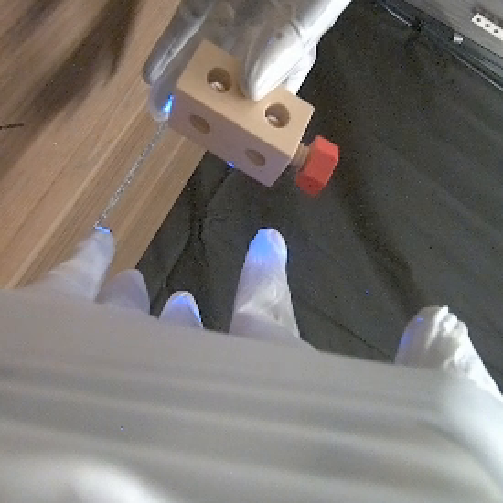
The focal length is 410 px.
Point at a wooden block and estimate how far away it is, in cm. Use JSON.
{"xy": [246, 128], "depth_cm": 19.0}
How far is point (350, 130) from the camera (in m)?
0.860
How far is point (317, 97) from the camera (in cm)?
87.4
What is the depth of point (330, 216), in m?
0.780
